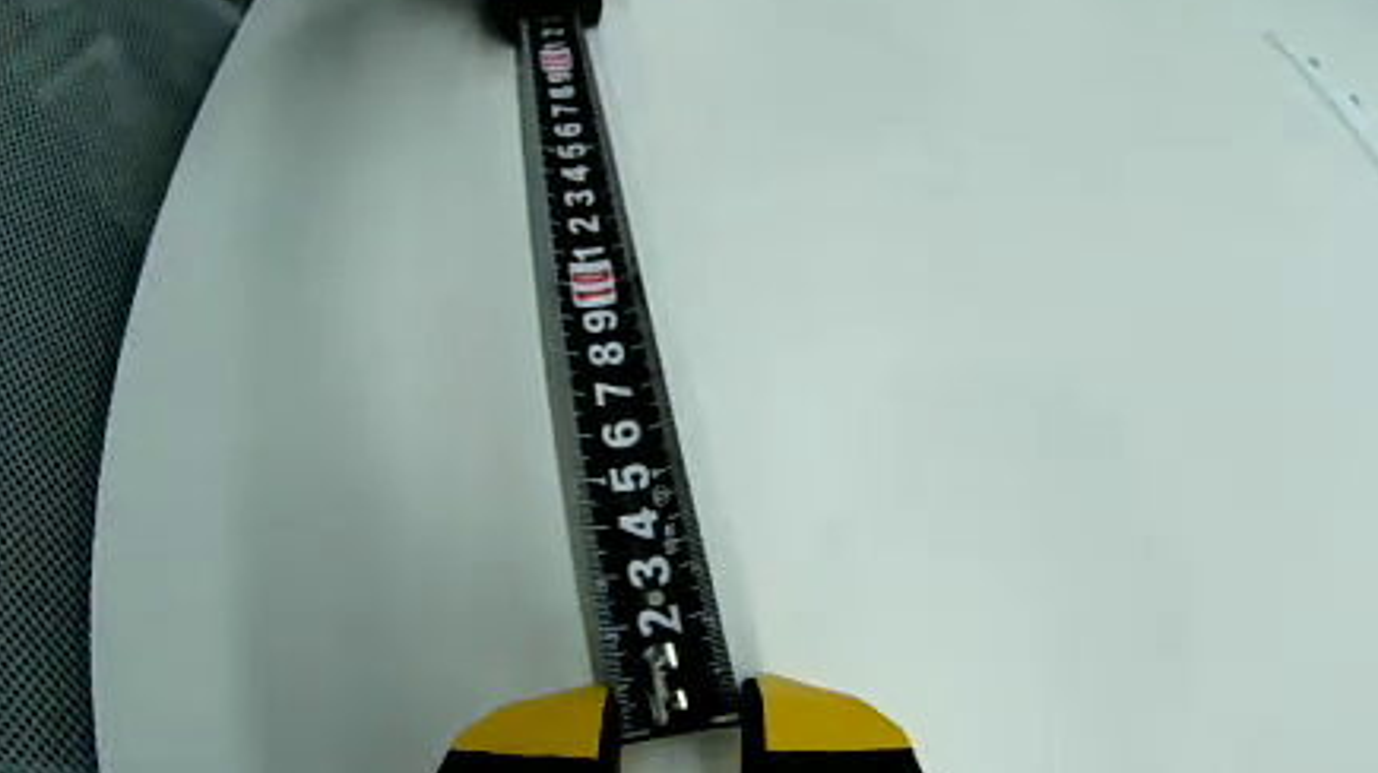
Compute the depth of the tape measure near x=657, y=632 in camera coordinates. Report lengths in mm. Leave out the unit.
119
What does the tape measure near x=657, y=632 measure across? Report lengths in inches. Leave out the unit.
1
